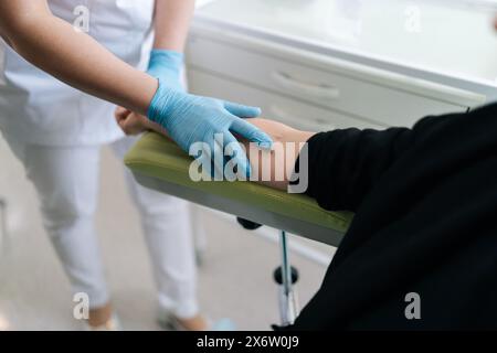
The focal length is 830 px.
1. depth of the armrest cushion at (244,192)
approximately 1.22 meters
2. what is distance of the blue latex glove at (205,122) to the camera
approximately 1.30 meters
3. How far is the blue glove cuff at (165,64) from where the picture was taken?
approximately 1.48 meters
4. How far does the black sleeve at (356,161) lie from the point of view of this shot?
approximately 1.18 meters
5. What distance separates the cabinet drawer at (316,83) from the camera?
approximately 1.62 meters
